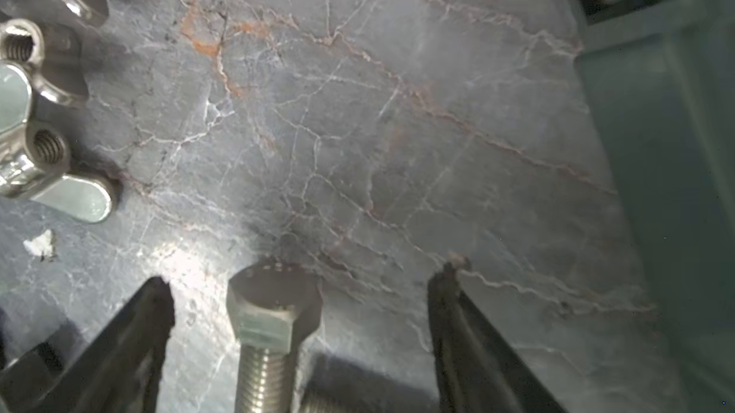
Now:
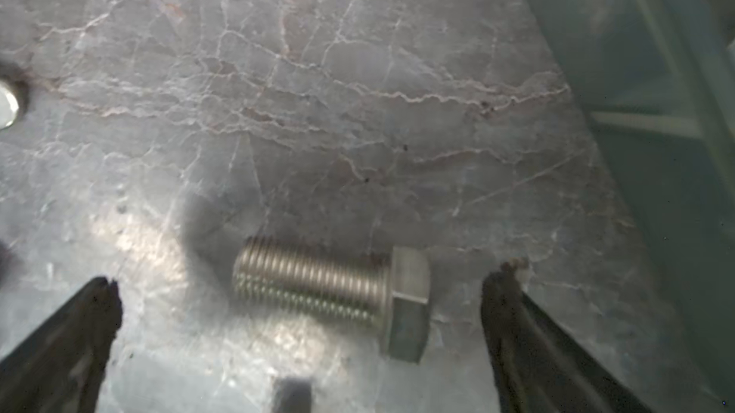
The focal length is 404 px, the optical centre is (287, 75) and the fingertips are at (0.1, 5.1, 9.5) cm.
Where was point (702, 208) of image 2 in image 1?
out of view
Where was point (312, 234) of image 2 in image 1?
[369, 392]
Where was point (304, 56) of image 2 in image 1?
[387, 216]
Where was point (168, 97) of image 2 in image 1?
[249, 225]
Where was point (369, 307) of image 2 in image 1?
out of view
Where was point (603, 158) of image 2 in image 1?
[683, 393]
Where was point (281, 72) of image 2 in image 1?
[362, 226]
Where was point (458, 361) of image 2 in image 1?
out of view
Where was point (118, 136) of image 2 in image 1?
[197, 252]
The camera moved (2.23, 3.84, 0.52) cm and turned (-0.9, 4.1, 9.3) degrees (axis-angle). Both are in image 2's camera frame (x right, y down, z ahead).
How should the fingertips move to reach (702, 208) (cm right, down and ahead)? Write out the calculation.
Same point in image 1: out of view, so can't triangulate
Depth ≈ 8.3 cm
Right of the camera = (x - centre x) * depth / focal length = (702 - 287) * 8.3 / 404 = 8.5 cm
Down from the camera = (y - centre y) * depth / focal length = (208 - 75) * 8.3 / 404 = 2.7 cm
Offset = (right, down, depth) - fingertips = (8.5, 2.7, 8.3) - (0.1, 5.1, 9.5) = (8.4, -2.4, -1.2) cm
If I closed now, would that point be between the fingertips? no
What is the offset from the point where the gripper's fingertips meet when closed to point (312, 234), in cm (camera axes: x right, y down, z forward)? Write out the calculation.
Same point in image 1: (369, 392)
Lens distortion: small, but non-square pixels can throw off triangulation
Depth ≈ 11.9 cm
Right of the camera ≈ 0.7 cm
Down from the camera ≈ 4.4 cm
Offset = (right, down, depth) - fingertips = (0.7, 4.4, 11.9) - (0.1, 5.1, 9.5) = (0.6, -0.7, 2.4) cm
If I closed now, would that point be between the fingertips? no
